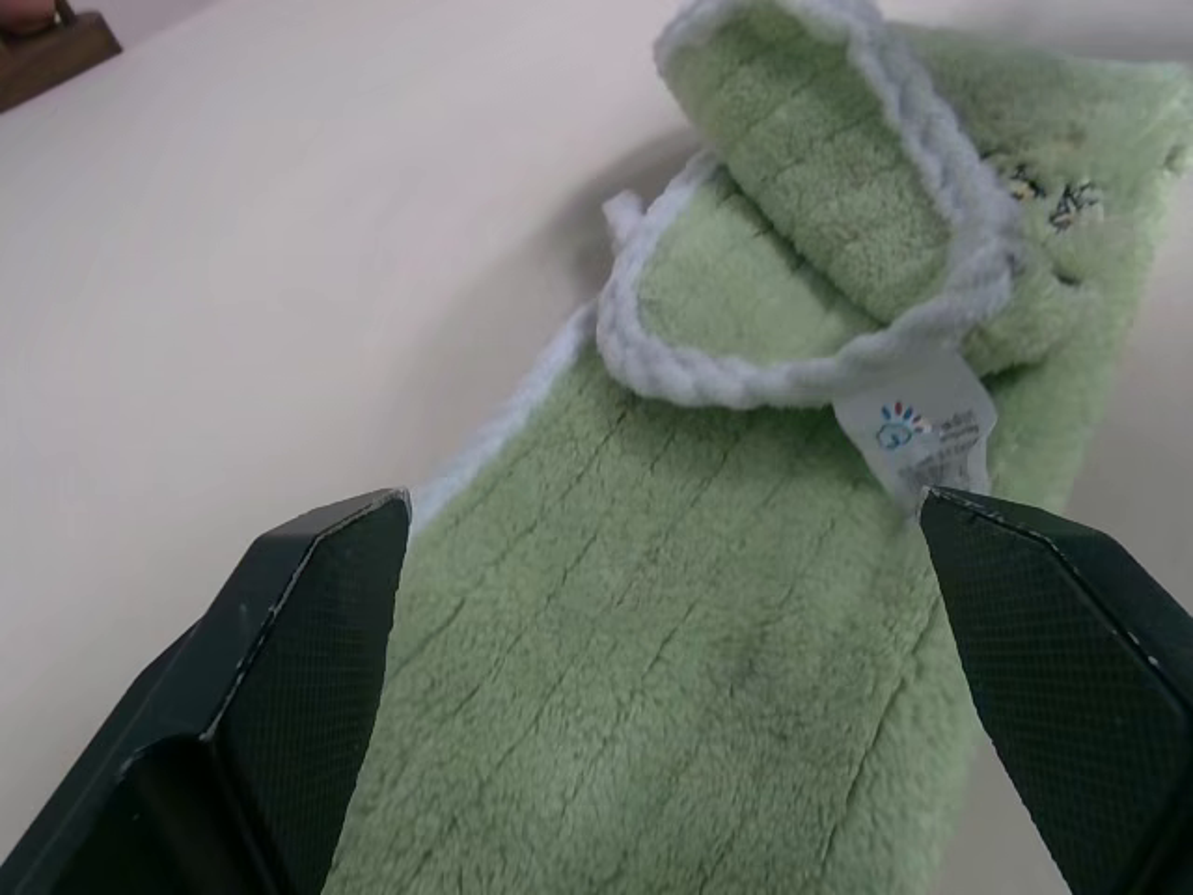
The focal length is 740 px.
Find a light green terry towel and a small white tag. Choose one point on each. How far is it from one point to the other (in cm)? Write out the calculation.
Light green terry towel: pixel (677, 672), depth ≈ 12.4 cm
Small white tag: pixel (921, 427), depth ≈ 13.5 cm
Offset across the image ≈ 6.2 cm
Depth offset = 13.5 - 12.4 = 1.1 cm
Distance = √(offset across the image² + depth offset²) = √(6.2² + 1.1²) = 6.3 cm
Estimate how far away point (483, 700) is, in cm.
12.4
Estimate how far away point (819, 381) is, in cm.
13.9
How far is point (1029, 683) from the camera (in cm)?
7.6
